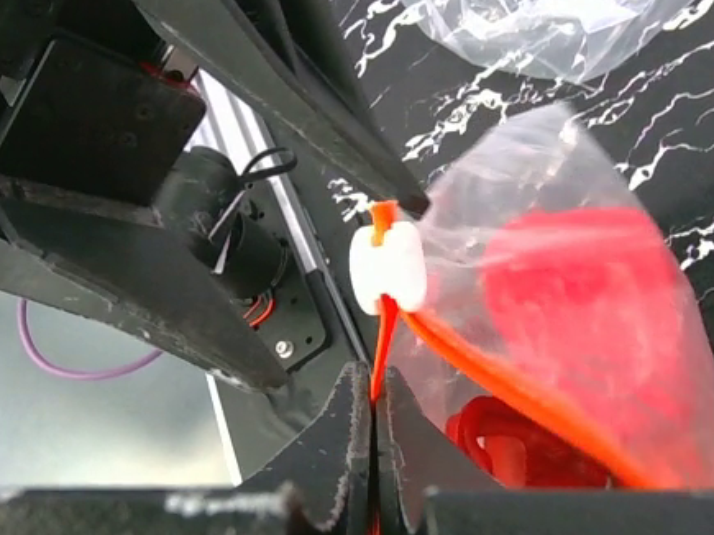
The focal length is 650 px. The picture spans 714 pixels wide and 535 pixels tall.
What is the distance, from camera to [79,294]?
0.15 metres

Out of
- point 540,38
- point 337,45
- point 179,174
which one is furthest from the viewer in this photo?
point 540,38

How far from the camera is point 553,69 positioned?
48.2 cm

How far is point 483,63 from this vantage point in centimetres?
52.3

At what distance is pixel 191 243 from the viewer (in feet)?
1.43

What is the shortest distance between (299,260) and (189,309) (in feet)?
1.22

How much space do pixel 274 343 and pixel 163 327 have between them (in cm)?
36.0

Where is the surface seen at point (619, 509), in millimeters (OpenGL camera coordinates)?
(14, -13, -33)

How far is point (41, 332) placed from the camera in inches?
27.22

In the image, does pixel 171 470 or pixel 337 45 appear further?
pixel 171 470

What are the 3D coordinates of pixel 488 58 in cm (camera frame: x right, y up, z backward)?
(10.5, 16.7, -51.6)

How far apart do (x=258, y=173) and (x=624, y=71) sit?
0.31m

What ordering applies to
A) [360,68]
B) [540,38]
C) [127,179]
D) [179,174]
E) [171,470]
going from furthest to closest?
[360,68]
[171,470]
[540,38]
[179,174]
[127,179]

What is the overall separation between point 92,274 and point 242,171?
0.48 m

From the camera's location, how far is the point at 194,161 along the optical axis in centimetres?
44.8

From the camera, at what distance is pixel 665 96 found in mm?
433

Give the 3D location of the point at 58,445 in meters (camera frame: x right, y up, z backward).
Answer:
(-0.282, -0.168, -0.606)

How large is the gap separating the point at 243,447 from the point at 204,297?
346 millimetres

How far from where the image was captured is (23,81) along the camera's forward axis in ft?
0.52

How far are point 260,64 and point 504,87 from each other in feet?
1.36

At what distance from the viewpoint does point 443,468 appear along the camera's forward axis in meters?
0.09

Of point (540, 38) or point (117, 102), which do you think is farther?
point (540, 38)
